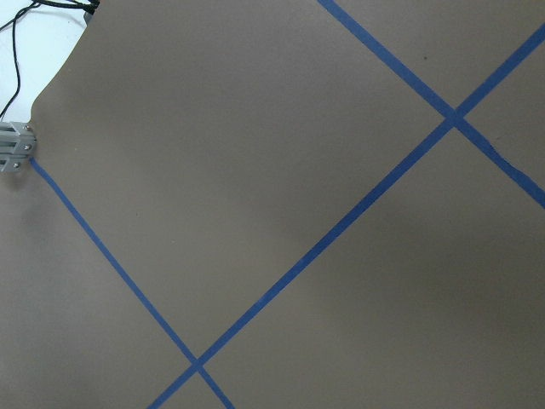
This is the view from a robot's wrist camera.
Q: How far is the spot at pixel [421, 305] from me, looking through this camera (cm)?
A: around 37.5 cm
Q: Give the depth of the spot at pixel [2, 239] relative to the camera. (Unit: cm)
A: around 59.0 cm
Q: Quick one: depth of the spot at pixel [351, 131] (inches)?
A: around 15.2 in
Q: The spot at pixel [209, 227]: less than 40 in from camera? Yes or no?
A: yes
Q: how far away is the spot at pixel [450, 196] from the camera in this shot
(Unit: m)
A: around 0.358 m
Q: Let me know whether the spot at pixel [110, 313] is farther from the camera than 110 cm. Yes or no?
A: no
